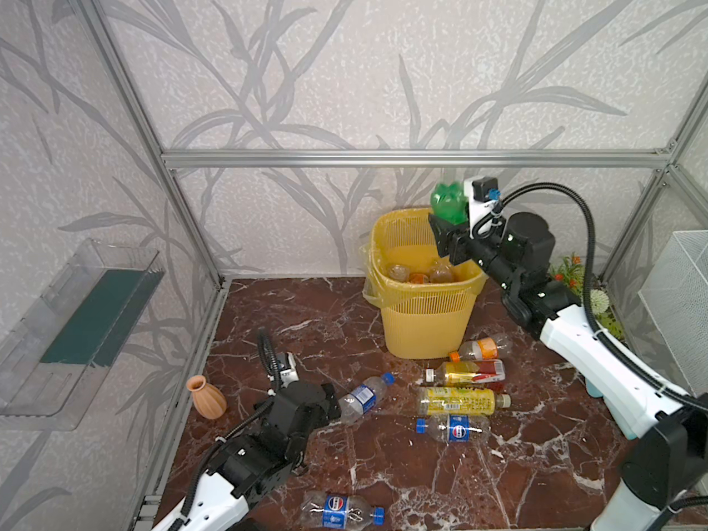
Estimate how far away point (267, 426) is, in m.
0.573
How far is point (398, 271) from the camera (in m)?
1.023
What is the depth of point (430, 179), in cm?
101.7
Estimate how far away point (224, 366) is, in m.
1.036
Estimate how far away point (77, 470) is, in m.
0.736
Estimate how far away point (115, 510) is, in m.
0.835
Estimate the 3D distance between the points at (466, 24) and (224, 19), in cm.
45.5
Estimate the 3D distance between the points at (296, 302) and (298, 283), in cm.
7.2
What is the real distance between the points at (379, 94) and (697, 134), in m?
0.704
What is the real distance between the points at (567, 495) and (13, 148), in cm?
113.9
